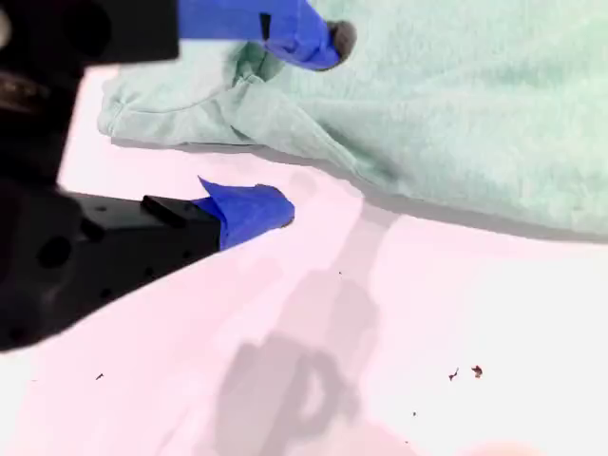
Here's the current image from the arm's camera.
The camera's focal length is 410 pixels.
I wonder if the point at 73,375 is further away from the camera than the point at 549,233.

Yes.

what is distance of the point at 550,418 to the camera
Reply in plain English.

Close to 106 millimeters.

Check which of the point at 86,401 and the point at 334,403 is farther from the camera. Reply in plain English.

The point at 86,401, I'd say.

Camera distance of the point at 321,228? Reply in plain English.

154 millimeters or so.

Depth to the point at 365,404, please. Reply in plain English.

I'd estimate 128 millimeters.

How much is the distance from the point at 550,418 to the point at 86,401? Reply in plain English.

That's roughly 180 millimeters.

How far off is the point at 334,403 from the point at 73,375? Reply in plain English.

It comes to 132 millimeters.

